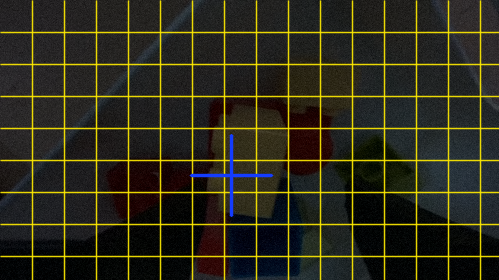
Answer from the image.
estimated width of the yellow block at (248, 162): 1.0 in
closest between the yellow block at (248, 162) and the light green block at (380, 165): the yellow block
